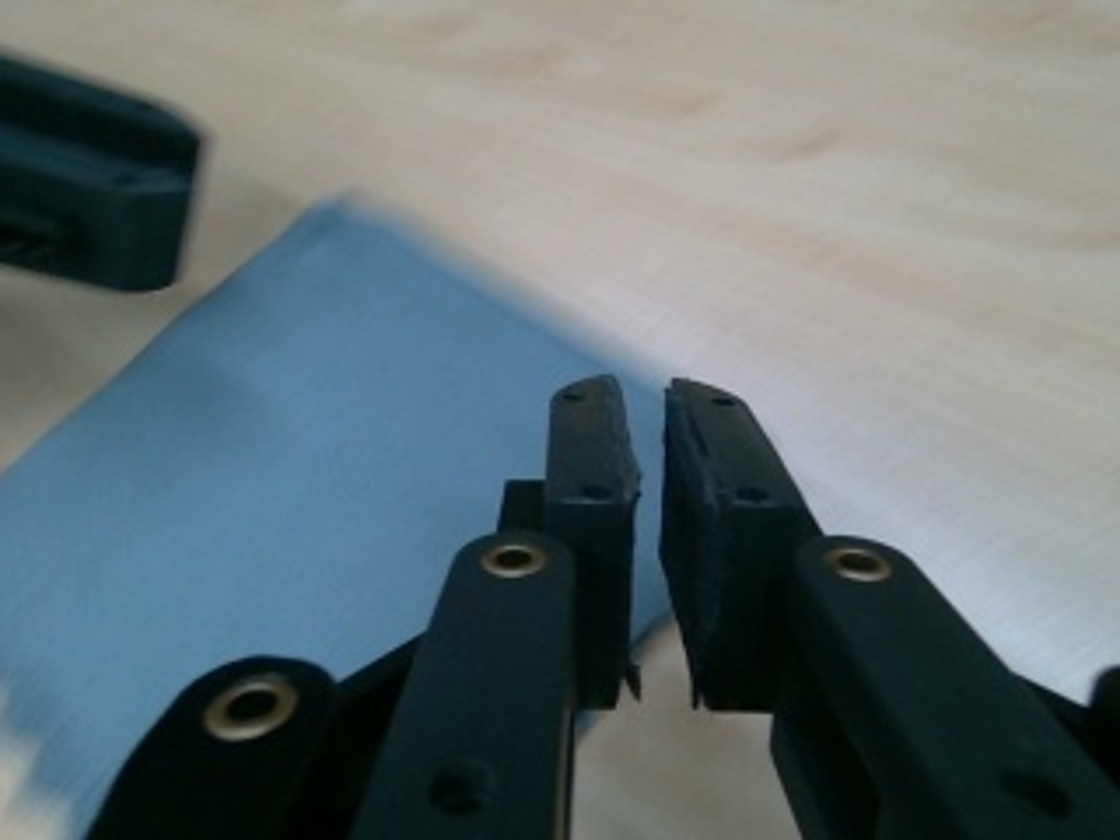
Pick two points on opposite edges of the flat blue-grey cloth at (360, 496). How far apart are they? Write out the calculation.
Physical span ≈ 12.7 cm
Endpoints: (10, 721), (591, 350)
Span in pixels = √((591 − 10)² + (721 − 350)²) = 689 px
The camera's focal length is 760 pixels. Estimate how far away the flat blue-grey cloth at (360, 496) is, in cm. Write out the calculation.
Distance from the camera = focal length × physical span / span in pixels = 760 × 12.7 / 689 = 14.0 cm
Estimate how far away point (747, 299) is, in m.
0.158
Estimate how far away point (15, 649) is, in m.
0.142
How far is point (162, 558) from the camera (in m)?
0.145
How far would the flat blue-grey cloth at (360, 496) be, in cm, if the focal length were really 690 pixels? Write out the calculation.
Distance from the camera = focal length × physical span / span in pixels = 690 × 12.7 / 689 = 12.7 cm
